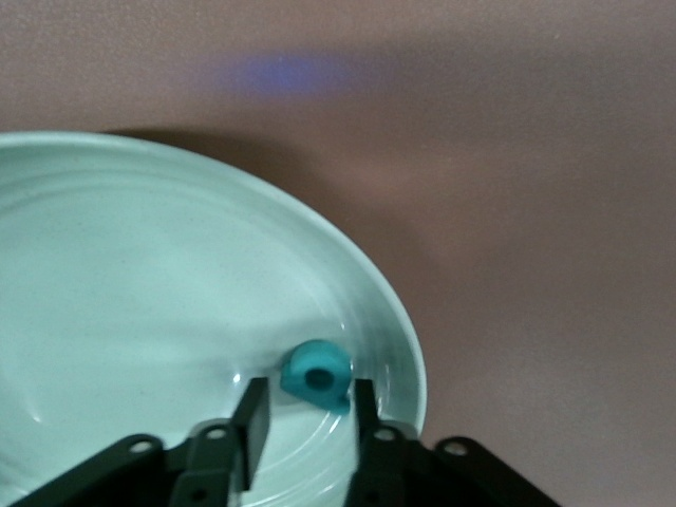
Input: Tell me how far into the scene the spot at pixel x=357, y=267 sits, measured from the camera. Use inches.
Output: 5.0
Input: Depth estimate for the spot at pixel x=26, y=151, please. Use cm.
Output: 10.1
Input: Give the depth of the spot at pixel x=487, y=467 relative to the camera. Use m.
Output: 0.101
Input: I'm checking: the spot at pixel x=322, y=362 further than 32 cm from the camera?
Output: No
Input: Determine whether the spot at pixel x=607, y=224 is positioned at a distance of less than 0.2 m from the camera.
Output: Yes
